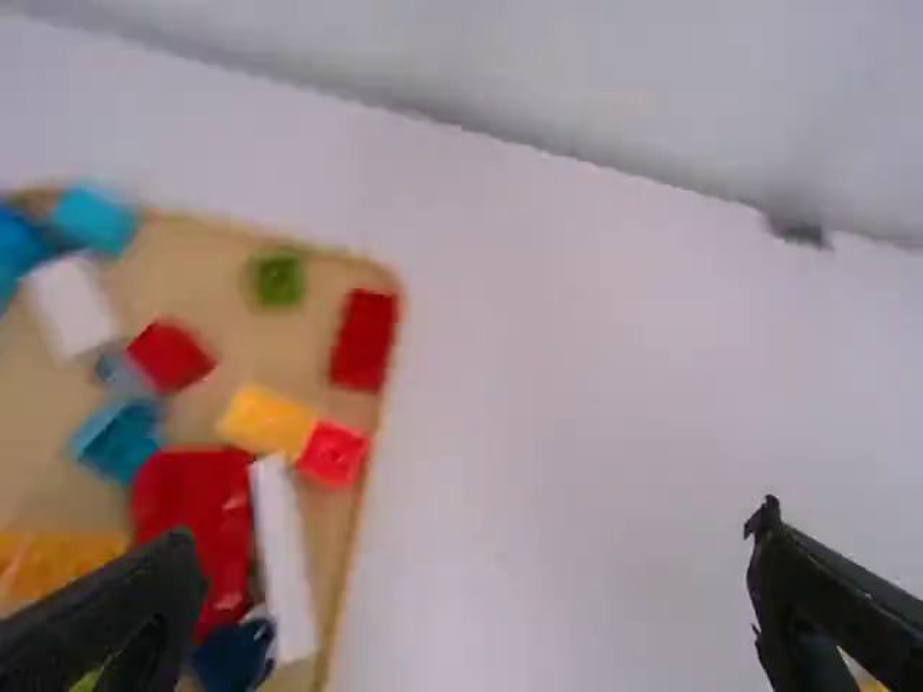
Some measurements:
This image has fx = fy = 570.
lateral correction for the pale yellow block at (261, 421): 4.7 inches to the left.
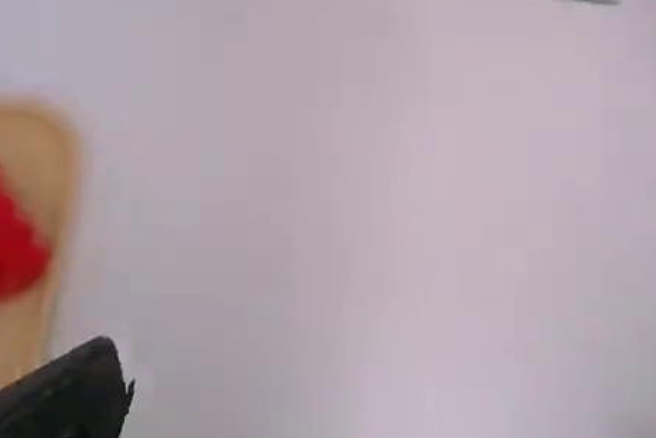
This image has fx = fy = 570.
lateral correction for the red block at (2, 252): 7.2 inches to the left.
